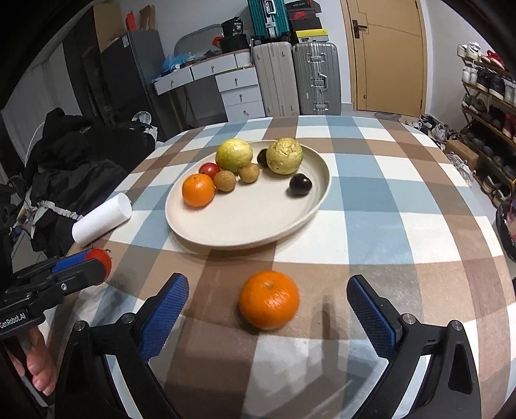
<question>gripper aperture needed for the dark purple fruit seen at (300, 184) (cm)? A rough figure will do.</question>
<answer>The estimated width of the dark purple fruit seen at (300, 184) is 2 cm.</answer>
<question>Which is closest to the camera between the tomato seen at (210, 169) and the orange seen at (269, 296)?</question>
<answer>Between the tomato seen at (210, 169) and the orange seen at (269, 296), the one closer to the camera is the orange.</answer>
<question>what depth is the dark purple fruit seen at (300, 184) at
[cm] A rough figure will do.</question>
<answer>The dark purple fruit seen at (300, 184) has a depth from the camera of 21 cm.</answer>
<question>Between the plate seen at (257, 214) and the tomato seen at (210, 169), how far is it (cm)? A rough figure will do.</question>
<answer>From the tomato seen at (210, 169) to the plate seen at (257, 214) it is 10 cm.</answer>
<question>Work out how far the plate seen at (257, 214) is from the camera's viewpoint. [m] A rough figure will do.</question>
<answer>The plate seen at (257, 214) has a depth from the camera of 0.21 m.</answer>
